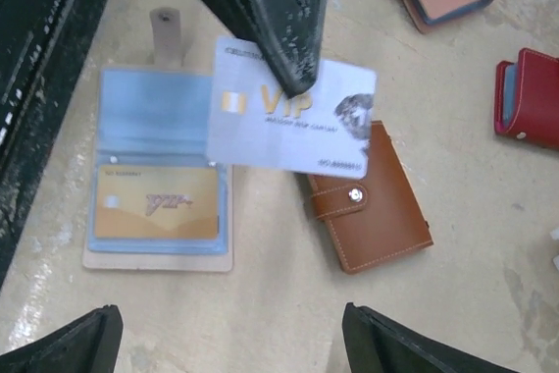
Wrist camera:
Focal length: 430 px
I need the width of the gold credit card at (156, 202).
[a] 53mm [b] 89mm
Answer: a
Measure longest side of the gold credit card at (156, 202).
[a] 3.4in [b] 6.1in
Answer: a
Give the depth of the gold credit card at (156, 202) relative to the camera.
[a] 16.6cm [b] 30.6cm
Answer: b
